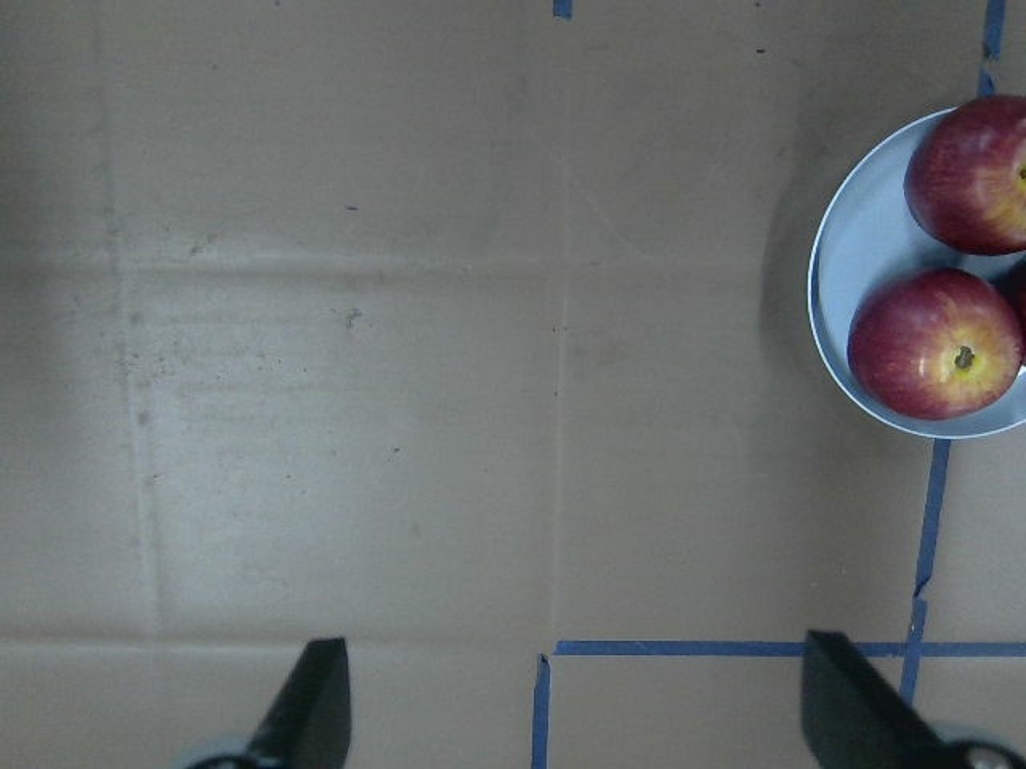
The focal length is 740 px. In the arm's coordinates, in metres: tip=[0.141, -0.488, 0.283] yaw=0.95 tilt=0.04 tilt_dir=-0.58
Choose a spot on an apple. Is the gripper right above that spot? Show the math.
Apple: pixel (935, 340)
Going straight down, the gripper lands at: (537, 418)
Offset right in the picture ≈ 0.195 m
Offset up in the picture ≈ 0.049 m
Picture right, in the arm's axes = (cos(yaw), sin(yaw)) = (cos(0.95), sin(0.95)) = (0.582, 0.813)
Picture up, in the arm's axes = (-sin(yaw), cos(yaw)) = (-0.813, 0.582)
Move = offset right × picture right + offset up × picture up = 0.195 × (0.582, 0.813) + 0.049 × (-0.813, 0.582) = (0.074, 0.187) m
New position = tip + move = (0.141, -0.488) + (0.074, 0.187) = (0.215, -0.301) m
Distance to move = √(0.074² + 0.187²) = 0.201 m
Lined up (within 0.02 m)? 0.201 ≥ 0.02, so no
